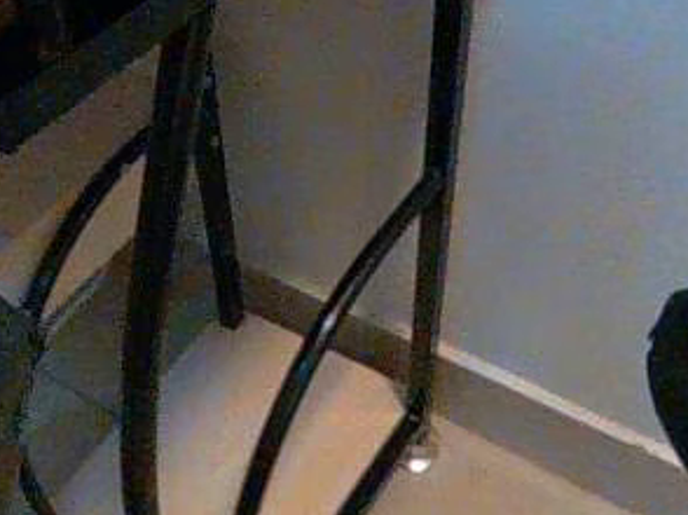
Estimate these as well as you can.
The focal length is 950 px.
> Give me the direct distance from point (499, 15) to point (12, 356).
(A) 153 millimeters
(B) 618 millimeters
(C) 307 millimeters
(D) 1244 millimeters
B
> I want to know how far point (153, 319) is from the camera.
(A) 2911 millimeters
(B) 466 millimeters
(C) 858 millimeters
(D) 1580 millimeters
B
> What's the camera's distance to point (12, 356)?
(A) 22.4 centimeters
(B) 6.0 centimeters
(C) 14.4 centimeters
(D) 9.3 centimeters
D
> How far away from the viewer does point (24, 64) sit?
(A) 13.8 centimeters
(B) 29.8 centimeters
B
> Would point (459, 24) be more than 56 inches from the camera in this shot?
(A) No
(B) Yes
A
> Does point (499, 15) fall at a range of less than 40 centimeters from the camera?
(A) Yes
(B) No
B
